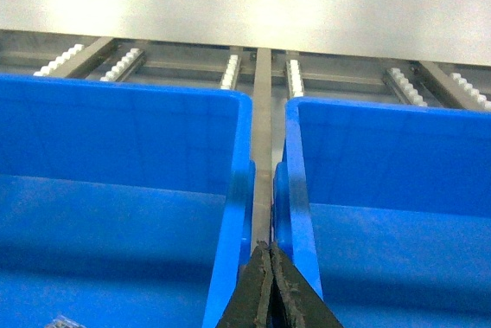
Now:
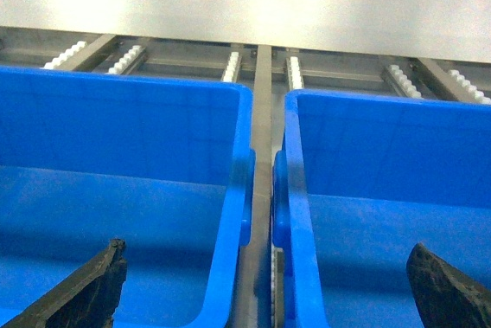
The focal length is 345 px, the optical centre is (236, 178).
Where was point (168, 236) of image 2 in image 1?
[165, 248]
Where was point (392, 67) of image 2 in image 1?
[393, 71]
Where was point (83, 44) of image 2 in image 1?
[80, 47]
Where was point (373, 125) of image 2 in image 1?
[377, 133]
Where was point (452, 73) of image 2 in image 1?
[454, 76]
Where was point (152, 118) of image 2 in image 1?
[149, 126]
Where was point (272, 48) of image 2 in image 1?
[272, 51]
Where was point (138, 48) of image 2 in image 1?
[136, 51]
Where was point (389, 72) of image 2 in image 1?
[390, 75]
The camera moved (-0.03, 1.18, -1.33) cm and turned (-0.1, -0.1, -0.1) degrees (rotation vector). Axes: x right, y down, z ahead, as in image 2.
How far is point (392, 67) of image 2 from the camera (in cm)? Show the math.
Same point in image 1: (393, 71)
Lens distortion: small
Corrected for the turn = (393, 71) rotated by (0.1, 0.1, 0.1) degrees = (394, 71)
Parallax in y = 71 - 67 = 4 px, too small to triangulate
Depth by eye ≈ 100.0 cm
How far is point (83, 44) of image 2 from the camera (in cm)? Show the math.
Same point in image 1: (80, 47)
Lens distortion: small
Corrected for the turn = (80, 47) rotated by (0.1, 0.1, 0.1) degrees = (81, 46)
Parallax in x = 81 - 83 = -2 px, too small to triangulate
Depth by eye ≈ 101.9 cm
